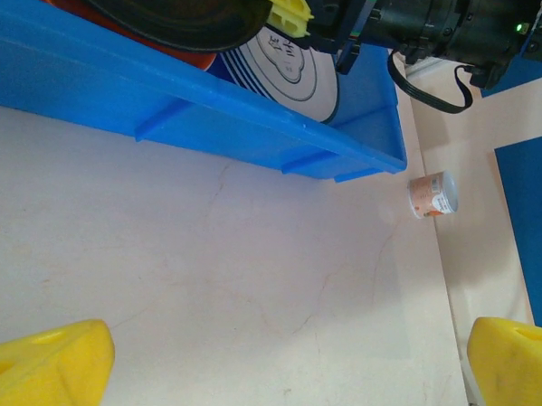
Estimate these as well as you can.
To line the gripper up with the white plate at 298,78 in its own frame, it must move 3.0 centimetres up.
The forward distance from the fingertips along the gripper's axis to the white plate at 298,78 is 32.3 centimetres.
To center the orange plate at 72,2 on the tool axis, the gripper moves 10.9 centimetres left and 8.7 centimetres up.
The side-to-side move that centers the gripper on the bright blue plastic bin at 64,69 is 9.8 centimetres left.
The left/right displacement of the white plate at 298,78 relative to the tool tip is 1.1 centimetres right.
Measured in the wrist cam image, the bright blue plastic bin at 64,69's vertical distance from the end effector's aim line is 5.9 centimetres up.
